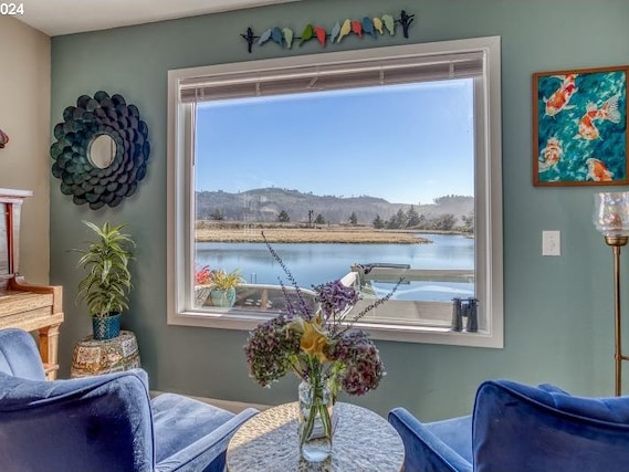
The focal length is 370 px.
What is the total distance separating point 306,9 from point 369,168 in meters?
1.00

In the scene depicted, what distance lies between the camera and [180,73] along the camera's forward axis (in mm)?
2393

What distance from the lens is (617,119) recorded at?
176cm

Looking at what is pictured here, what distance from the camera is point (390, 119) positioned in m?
2.16

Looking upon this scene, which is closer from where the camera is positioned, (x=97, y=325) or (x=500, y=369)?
(x=500, y=369)

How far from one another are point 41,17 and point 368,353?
2925mm

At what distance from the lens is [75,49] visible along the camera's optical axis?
2.64 m

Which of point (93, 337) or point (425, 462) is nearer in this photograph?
point (425, 462)

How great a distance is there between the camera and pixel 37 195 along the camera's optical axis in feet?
8.55

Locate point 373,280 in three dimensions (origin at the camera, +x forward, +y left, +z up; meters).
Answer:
(2.23, -0.35, -0.27)

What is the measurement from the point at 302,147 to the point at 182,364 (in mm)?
1581

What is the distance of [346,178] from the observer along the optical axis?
225cm

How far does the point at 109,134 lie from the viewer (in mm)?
2491

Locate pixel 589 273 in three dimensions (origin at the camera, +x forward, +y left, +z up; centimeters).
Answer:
(182, -137, -19)

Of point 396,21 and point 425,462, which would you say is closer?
point 425,462

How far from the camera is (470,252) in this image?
2057 mm

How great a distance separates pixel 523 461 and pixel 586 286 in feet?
4.45

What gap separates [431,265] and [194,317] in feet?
4.91

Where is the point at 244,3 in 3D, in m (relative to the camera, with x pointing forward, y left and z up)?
(2.24, 0.41, 1.38)

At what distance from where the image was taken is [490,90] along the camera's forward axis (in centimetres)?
191

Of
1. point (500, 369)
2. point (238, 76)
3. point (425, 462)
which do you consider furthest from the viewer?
point (238, 76)

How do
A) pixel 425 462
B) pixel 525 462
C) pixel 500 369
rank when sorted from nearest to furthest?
pixel 525 462 → pixel 425 462 → pixel 500 369

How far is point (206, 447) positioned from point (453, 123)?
1.93 meters
